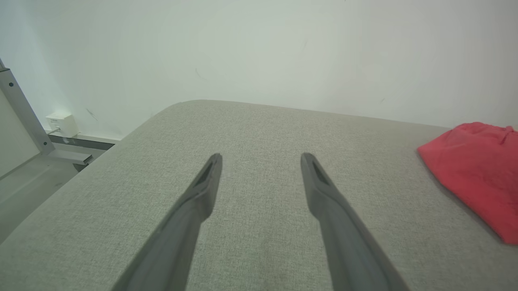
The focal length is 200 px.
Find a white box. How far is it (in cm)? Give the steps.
Pixel: (61, 123)
Endpoints: (56, 111), (69, 137)
Span in pixels = √((69 − 56)² + (137 − 111)²) = 29 px
Physical span ≈ 11.3 cm
Depth = focal length × physical span / span in pixels = 200 × 11.3 / 29 = 77.9 cm
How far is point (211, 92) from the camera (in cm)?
63.4
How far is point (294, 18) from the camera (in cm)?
50.4
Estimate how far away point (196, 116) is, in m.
0.401
